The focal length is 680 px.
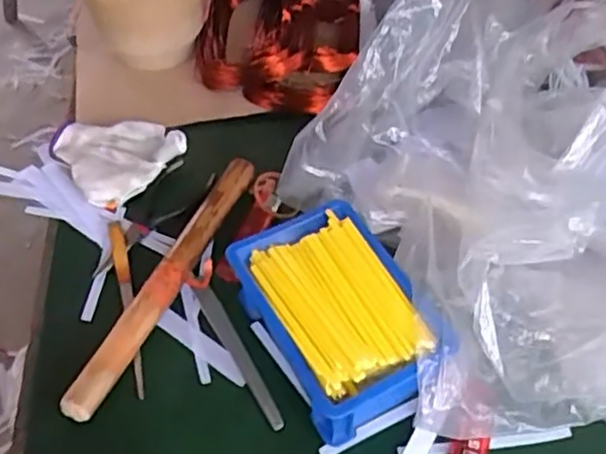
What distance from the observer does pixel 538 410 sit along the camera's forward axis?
0.42m

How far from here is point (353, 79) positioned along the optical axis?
47.9 centimetres

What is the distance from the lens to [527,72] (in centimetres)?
60.4

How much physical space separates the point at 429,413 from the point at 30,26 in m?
2.23

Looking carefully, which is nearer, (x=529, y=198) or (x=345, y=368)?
(x=345, y=368)

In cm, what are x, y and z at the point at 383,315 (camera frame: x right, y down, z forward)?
(5.1, 5.6, 42.9)

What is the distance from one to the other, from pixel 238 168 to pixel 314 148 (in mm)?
76

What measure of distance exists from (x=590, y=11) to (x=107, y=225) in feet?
1.39

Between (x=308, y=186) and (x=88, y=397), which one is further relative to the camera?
(x=308, y=186)

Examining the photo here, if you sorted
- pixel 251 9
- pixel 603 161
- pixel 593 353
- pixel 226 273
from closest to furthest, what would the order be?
pixel 593 353 → pixel 603 161 → pixel 226 273 → pixel 251 9

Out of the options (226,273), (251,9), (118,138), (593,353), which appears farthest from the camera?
(251,9)

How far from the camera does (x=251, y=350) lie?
48.1 centimetres

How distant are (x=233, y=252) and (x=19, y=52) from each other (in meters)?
1.97

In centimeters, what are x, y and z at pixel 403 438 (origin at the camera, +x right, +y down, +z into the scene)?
(6.4, 13.5, 42.7)

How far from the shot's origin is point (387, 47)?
492 mm

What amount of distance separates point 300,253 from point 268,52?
0.27 m

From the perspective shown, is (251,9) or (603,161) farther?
(251,9)

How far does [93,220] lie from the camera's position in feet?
1.83

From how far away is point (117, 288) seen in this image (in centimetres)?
51.2

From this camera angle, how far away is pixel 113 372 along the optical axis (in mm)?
462

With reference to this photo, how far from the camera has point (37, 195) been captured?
22.79 inches

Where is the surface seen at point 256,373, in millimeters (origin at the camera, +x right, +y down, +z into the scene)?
(-32, 101, 464)

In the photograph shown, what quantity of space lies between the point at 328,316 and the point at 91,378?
0.16 metres
